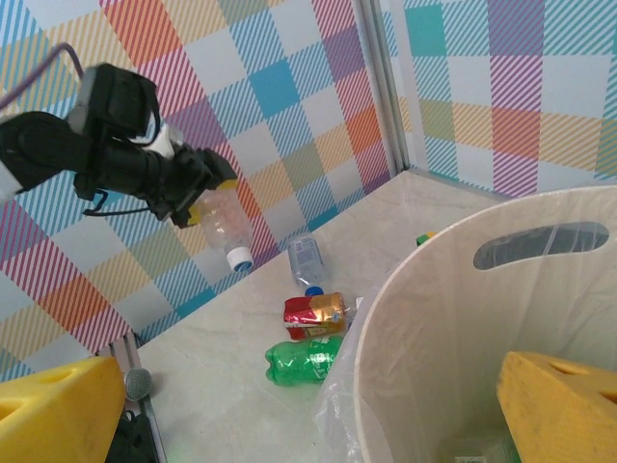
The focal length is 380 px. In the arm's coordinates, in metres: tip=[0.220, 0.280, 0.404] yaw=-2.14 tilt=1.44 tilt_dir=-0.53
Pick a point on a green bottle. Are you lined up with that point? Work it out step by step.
Green bottle: pixel (308, 359)
Going straight down, the gripper lands: below the image
Gap right in the image ≈ -0.099 m
Gap up in the image ≈ 0.269 m
Image right, in the arm's axes = (cos(yaw), sin(yaw)) = (cos(-2.14), sin(-2.14)) = (-0.539, -0.842)
Image up, in the arm's axes = (-sin(yaw), cos(yaw)) = (0.842, -0.539)
Move = gap right × image right + gap up × image up = -0.099 × (-0.539, -0.842) + 0.269 × (0.842, -0.539) = (0.280, -0.062) m
New position = tip + move = (0.220, 0.280) + (0.280, -0.062) = (0.500, 0.218) m
Length of the move = √(0.280² + (-0.062)²) = 0.287 m
Lined up (within 0.02 m)? 0.287 ≥ 0.02, so no
